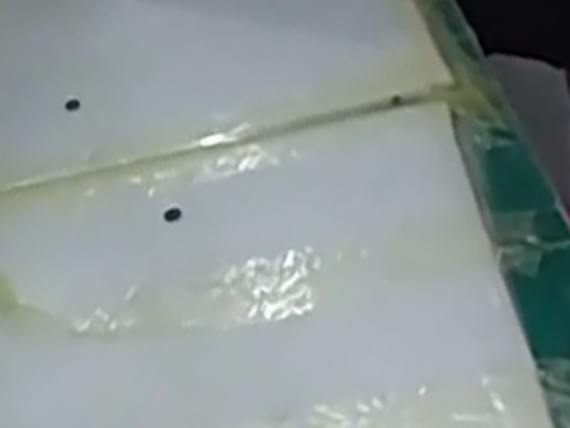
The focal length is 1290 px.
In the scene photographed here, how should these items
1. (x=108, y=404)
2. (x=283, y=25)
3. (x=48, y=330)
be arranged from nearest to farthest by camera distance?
(x=108, y=404) → (x=48, y=330) → (x=283, y=25)

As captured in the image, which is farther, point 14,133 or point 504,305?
point 14,133

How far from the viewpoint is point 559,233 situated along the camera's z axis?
66.4 cm

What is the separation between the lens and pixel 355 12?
2.854ft

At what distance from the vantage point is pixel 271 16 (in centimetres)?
87.1

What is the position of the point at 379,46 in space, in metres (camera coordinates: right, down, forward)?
(0.061, -0.108, 0.824)

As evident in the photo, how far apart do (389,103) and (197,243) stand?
0.157 meters

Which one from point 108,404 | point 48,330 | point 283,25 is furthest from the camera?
point 283,25

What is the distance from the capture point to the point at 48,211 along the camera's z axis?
2.495 ft

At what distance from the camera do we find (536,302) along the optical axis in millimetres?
626

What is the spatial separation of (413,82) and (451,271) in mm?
195

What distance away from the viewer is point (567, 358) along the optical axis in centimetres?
58.7

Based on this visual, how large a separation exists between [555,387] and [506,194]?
15.2 centimetres

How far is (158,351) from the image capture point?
2.100 ft

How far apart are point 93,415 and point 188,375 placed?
0.150 feet

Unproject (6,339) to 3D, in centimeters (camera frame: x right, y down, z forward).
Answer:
(-14.0, 6.3, 68.2)

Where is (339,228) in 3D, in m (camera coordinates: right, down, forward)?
(0.030, 0.008, 0.704)

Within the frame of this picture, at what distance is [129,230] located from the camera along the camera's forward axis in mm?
748

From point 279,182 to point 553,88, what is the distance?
0.623 m

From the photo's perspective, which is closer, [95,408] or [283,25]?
[95,408]

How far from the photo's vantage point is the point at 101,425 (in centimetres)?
60.8

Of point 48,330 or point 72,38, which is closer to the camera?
point 48,330

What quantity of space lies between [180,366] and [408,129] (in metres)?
0.218
